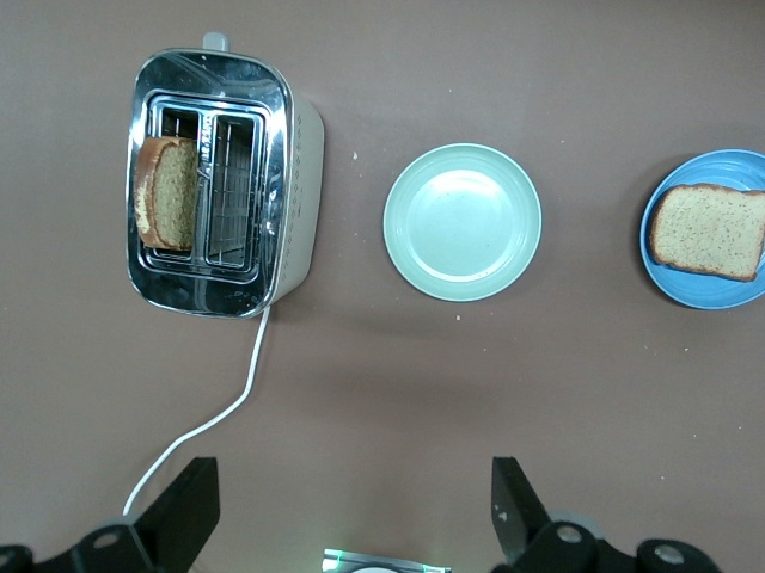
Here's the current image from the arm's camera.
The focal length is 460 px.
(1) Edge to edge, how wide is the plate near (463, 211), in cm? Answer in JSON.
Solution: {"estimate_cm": 19.7}
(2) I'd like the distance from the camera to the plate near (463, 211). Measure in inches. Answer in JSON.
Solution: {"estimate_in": 23.6}
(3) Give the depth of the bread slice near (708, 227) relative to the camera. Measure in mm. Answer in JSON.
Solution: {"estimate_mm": 569}
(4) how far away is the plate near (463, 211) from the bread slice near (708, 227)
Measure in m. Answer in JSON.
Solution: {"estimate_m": 0.302}
